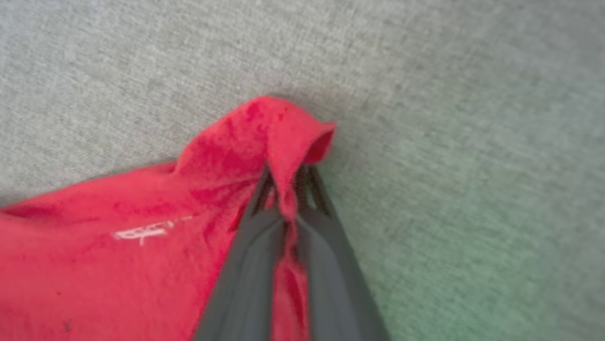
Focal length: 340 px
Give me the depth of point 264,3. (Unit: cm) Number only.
8.3

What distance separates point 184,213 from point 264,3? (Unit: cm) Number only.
6.4

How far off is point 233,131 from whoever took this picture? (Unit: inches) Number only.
3.4

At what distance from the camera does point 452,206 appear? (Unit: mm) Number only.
87

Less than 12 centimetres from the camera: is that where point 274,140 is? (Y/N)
Y

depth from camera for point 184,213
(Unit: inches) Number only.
3.9

